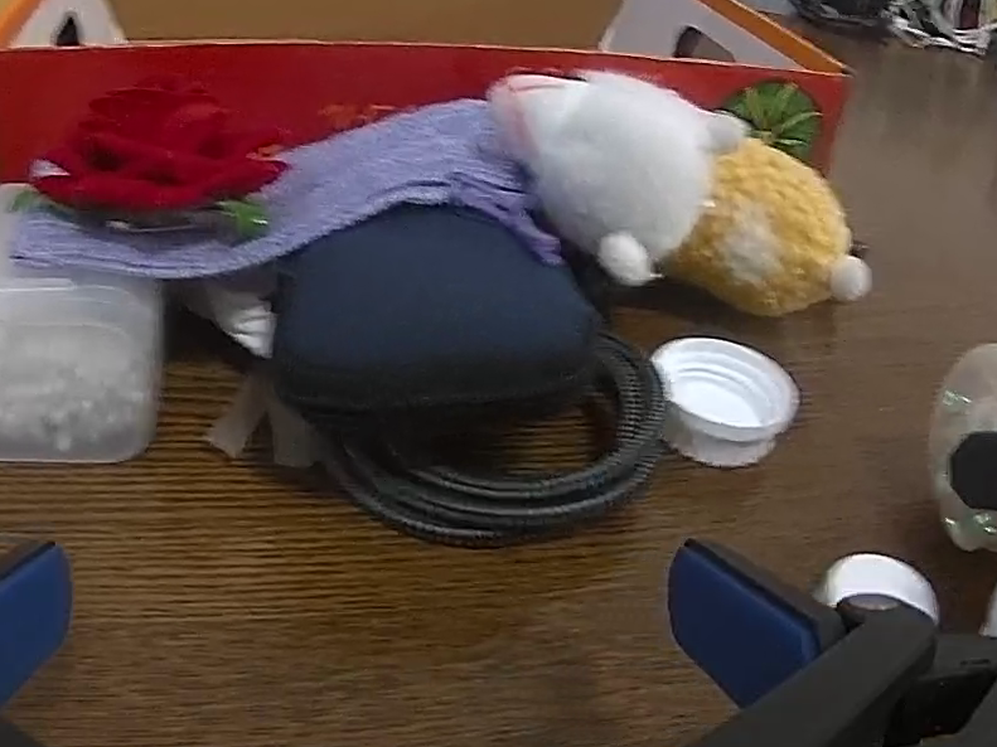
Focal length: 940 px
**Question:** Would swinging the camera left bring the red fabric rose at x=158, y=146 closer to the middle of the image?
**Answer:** yes

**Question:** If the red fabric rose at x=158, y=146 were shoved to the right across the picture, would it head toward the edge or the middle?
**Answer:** the middle

